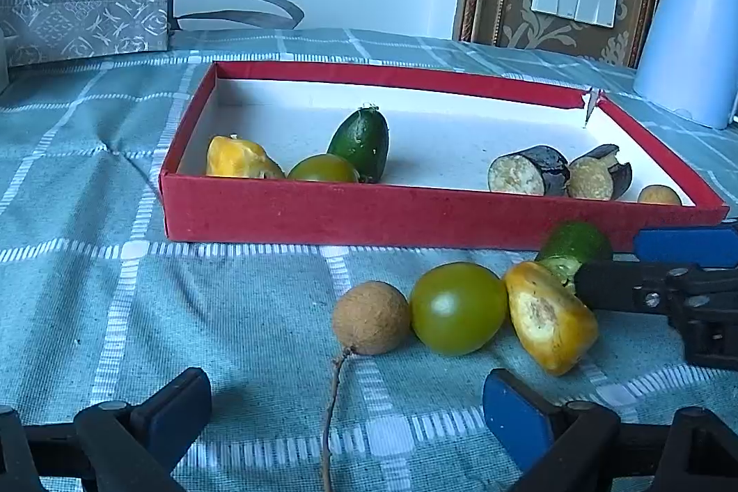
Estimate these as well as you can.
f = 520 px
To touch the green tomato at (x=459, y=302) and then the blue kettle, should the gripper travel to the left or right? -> right
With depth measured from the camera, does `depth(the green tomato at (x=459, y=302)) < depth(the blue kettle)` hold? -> yes
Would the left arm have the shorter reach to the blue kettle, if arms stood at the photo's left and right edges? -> no
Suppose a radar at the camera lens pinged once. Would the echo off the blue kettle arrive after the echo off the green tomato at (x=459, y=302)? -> yes
